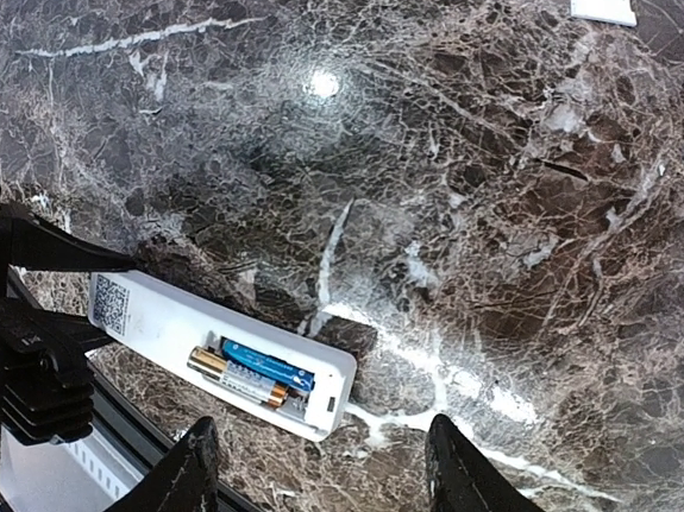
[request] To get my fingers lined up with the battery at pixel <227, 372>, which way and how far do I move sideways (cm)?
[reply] left by 3.9 centimeters
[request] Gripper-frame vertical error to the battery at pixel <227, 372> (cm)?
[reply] down by 3.3 centimeters
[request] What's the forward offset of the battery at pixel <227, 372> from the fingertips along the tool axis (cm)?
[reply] 5.5 centimeters
